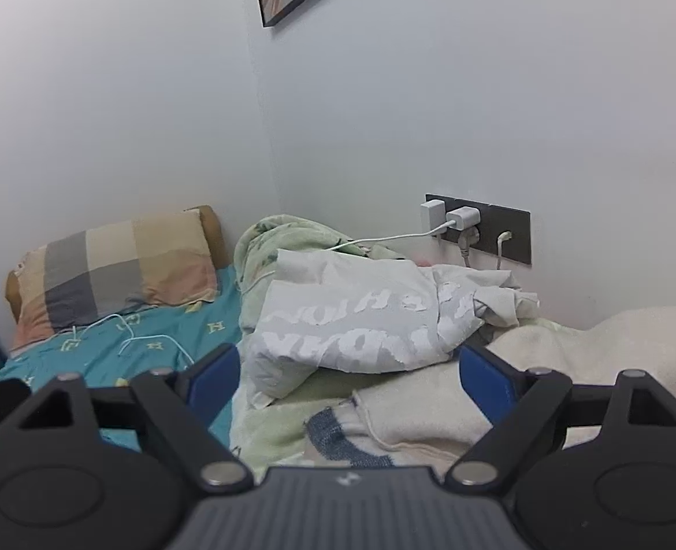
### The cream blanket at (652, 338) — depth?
29.8 cm

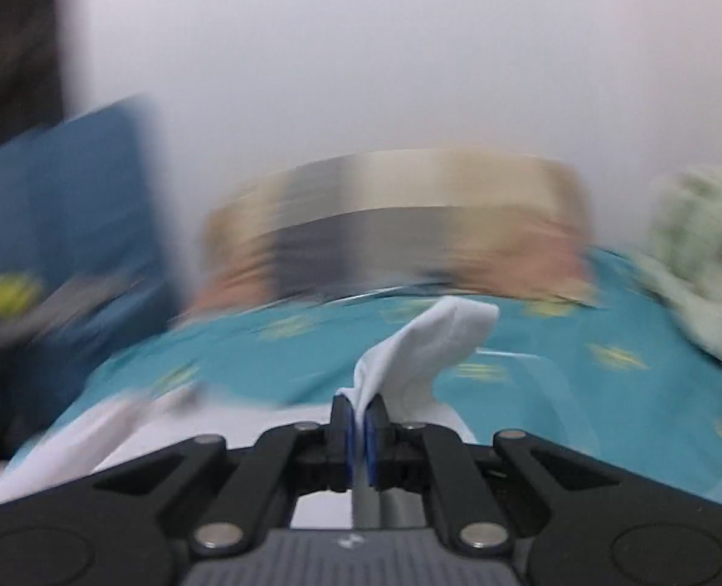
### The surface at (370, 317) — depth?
66.7 cm

